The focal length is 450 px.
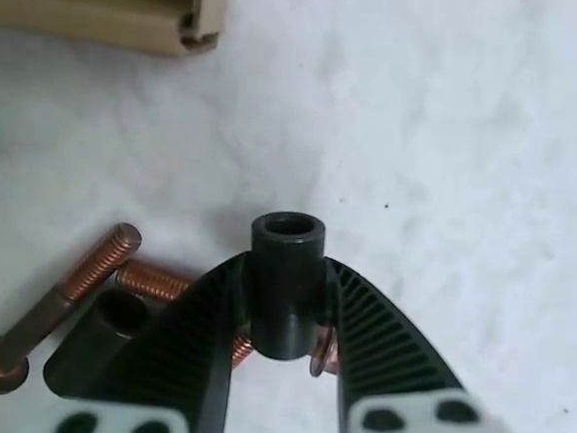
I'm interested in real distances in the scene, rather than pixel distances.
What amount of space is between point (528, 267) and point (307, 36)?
0.094 m

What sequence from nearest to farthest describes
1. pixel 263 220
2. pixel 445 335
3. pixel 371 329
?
1. pixel 371 329
2. pixel 263 220
3. pixel 445 335

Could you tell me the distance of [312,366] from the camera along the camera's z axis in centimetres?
13.7

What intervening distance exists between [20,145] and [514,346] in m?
0.162

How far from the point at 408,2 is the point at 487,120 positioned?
0.037 metres

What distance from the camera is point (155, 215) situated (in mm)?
133

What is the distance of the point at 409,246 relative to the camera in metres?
0.133

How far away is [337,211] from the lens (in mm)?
130

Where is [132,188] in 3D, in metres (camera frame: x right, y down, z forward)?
(-0.045, -0.008, 0.131)

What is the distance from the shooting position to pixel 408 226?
13.1 cm

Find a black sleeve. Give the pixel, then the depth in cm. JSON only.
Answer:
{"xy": [287, 284], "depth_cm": 11.4}

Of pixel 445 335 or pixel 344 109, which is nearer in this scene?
pixel 344 109

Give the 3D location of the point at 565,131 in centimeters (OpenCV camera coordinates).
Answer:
(7.5, -2.3, 11.9)

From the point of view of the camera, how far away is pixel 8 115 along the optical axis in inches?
4.95

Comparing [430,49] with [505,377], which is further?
[505,377]

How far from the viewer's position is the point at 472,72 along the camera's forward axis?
0.115m

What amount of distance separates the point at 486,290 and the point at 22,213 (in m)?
0.142

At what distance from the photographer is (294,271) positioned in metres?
0.113
